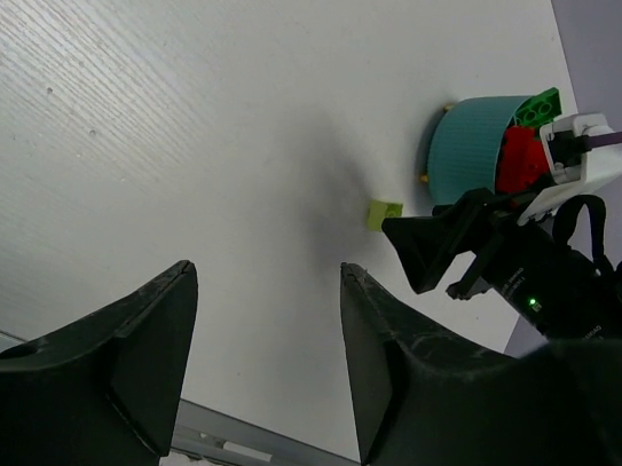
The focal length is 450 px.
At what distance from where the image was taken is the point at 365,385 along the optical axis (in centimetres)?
10.0

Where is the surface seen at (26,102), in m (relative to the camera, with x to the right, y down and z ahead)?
(-0.165, -0.076, 0.248)

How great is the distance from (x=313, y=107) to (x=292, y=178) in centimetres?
6.6

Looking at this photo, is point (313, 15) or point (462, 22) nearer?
point (313, 15)

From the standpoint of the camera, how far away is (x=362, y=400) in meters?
0.106

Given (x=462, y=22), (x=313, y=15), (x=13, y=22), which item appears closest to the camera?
(x=13, y=22)

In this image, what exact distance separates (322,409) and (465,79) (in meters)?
0.425

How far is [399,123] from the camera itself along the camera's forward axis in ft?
1.593

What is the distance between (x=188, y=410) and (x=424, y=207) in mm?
348

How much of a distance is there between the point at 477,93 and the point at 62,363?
0.606 m

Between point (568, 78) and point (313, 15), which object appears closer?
point (313, 15)

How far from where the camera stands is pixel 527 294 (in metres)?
0.321

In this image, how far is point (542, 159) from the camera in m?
0.428

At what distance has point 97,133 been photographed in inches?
10.99

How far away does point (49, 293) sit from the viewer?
0.919ft

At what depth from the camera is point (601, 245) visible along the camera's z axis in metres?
0.310

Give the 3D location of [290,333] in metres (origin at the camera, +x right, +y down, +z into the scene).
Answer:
(-0.021, 0.098, 0.441)

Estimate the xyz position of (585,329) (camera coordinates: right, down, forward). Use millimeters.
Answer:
(176, 61, 298)

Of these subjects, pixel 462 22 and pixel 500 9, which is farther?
pixel 500 9

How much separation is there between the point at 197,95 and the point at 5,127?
12.7 centimetres

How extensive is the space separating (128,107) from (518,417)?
300 mm

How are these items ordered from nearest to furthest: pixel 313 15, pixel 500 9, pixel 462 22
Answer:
pixel 313 15 < pixel 462 22 < pixel 500 9

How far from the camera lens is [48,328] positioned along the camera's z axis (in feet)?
0.933
